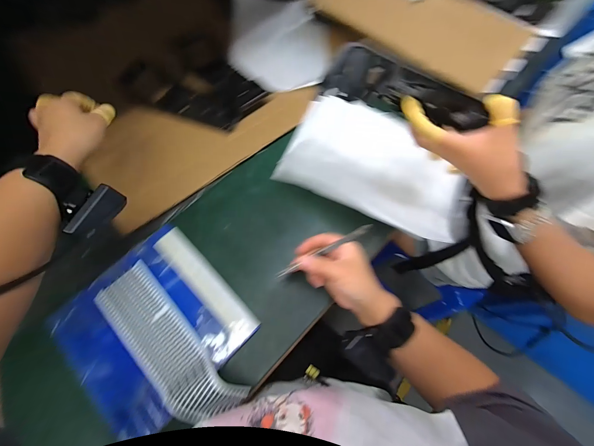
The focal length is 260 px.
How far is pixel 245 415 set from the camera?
11.03 inches

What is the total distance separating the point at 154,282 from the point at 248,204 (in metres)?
0.180

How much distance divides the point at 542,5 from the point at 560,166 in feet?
1.331

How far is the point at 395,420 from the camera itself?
0.242 metres

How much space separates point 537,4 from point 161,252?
0.845m

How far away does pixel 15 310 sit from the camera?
9.53 inches

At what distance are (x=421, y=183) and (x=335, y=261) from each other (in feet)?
0.758

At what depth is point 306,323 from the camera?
0.367m

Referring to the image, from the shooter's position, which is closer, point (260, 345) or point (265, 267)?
point (260, 345)

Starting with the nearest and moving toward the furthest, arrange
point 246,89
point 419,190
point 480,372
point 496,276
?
point 480,372
point 419,190
point 246,89
point 496,276

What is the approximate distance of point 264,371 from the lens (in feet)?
1.116

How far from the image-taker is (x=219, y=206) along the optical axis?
0.413 m

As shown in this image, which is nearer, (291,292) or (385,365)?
(385,365)

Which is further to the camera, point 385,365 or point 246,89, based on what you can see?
point 246,89

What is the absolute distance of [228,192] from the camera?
421 millimetres

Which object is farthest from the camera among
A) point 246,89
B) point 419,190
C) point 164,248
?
point 246,89

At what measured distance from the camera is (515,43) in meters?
0.512

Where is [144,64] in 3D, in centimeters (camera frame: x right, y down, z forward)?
(-30.2, -31.4, 51.3)

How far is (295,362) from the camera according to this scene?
1.469ft

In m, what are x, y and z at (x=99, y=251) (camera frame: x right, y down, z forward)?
(-0.311, 0.044, 0.407)

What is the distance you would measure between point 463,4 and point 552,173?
1.454 ft

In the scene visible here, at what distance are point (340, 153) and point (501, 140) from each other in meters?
0.220

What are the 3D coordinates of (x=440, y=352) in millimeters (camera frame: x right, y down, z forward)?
(179, 162, 322)
